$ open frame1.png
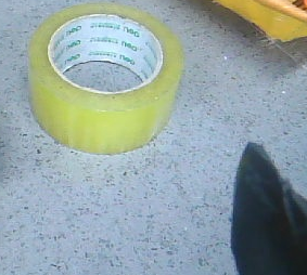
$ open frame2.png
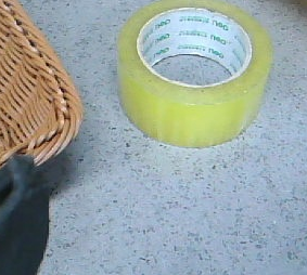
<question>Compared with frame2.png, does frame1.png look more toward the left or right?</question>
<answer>Right</answer>
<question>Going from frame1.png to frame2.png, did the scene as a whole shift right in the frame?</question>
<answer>Yes</answer>
